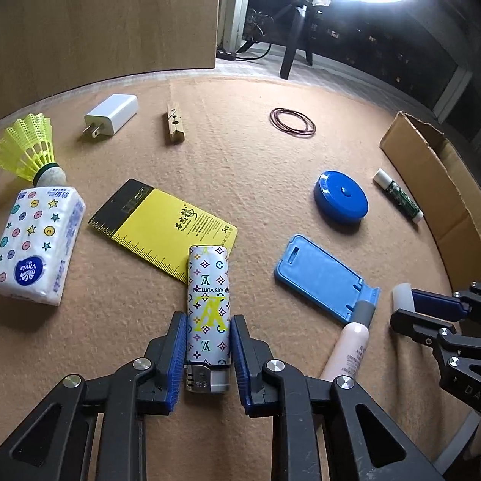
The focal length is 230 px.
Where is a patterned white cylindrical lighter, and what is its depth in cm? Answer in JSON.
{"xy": [208, 348], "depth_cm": 10.9}
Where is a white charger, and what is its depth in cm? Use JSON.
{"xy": [113, 112], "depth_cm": 17.2}
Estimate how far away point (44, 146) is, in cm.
14.2
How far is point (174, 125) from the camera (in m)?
0.181
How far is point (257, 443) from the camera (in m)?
0.101
